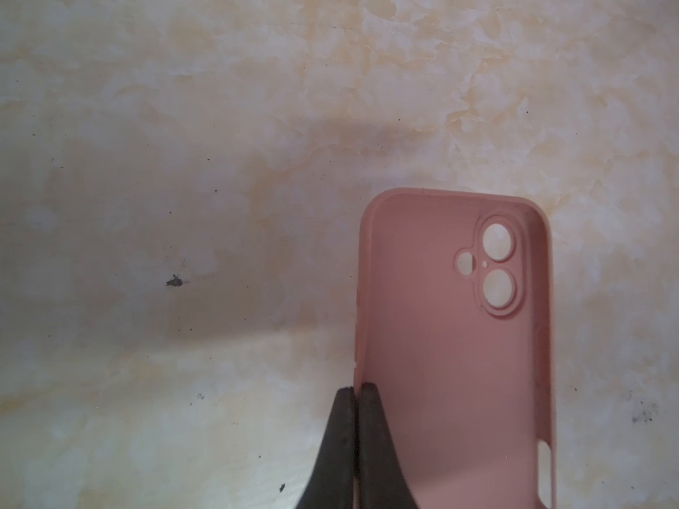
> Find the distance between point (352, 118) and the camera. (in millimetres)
Roughly 194 mm
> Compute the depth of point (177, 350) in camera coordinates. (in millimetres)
Roughly 160 mm
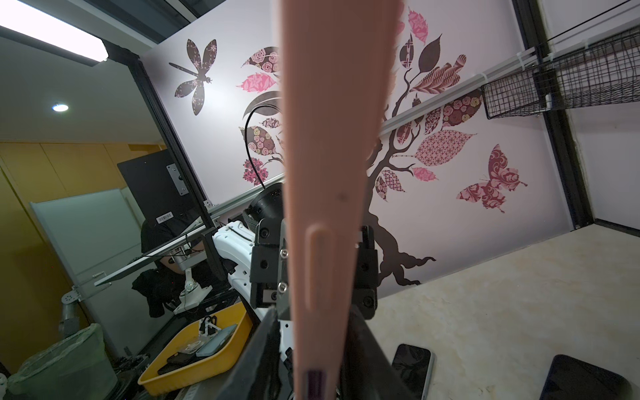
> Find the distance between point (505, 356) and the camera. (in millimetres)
Roughly 404 mm
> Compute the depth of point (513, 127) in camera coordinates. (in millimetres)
Roughly 629 mm
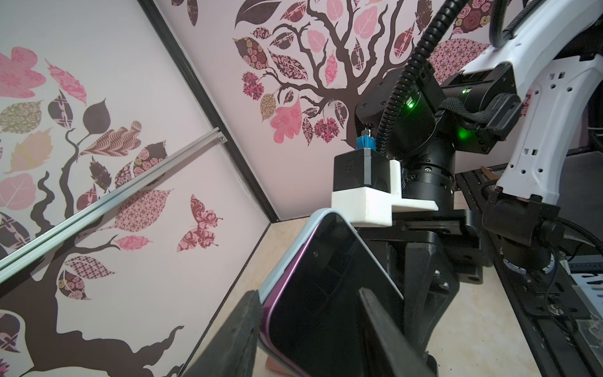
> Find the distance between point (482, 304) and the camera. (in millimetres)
Roughly 379 mm
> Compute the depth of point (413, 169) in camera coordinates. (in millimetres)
Roughly 213 mm
